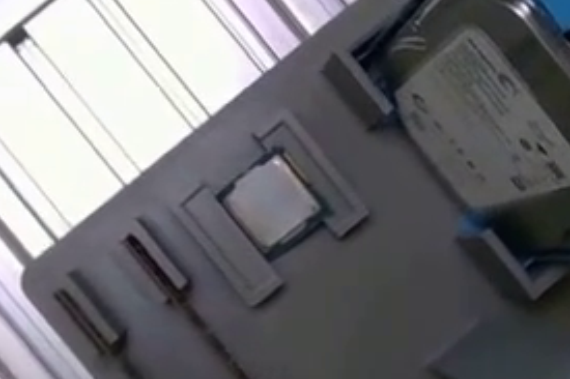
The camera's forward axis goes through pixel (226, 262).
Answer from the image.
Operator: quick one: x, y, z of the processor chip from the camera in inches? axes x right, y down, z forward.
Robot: (0.7, -1.0, 13.6)
